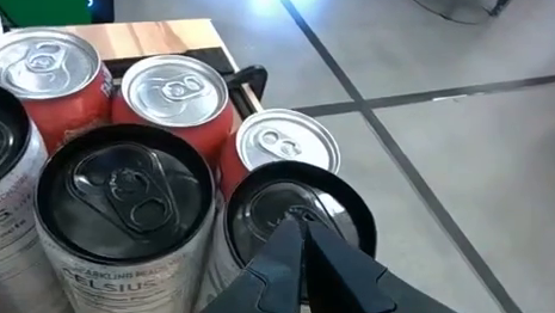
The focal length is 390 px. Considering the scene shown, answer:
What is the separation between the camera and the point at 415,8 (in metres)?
2.865

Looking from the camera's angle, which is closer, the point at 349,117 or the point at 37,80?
the point at 37,80

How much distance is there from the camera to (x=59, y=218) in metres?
0.114

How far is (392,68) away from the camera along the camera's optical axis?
7.556ft

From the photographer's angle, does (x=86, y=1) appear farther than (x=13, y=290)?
Yes

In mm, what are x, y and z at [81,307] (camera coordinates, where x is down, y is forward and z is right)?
(55, 138, -72)

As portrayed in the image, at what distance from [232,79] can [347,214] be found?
48.6 centimetres

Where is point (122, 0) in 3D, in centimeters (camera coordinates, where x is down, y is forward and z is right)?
(-83.9, 211.8, -83.7)

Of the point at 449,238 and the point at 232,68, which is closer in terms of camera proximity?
the point at 232,68

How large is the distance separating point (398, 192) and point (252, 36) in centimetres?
116.7

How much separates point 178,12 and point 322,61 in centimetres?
84.2

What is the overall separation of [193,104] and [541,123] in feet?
8.647

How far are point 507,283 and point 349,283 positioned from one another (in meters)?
1.793

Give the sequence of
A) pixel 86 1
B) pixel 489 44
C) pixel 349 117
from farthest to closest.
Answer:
pixel 489 44, pixel 349 117, pixel 86 1

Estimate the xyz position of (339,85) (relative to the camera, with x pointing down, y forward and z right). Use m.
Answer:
(-0.376, 2.091, 0.330)

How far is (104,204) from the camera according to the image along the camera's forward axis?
120 mm

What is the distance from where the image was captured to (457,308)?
4.634 feet

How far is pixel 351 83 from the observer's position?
6.983 ft

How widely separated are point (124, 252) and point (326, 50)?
7.445 ft

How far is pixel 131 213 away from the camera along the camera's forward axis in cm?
12.0

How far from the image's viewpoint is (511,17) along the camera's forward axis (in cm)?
316.1

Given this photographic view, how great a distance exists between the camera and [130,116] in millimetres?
191

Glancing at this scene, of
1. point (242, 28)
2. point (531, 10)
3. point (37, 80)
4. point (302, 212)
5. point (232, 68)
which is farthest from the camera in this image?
point (531, 10)
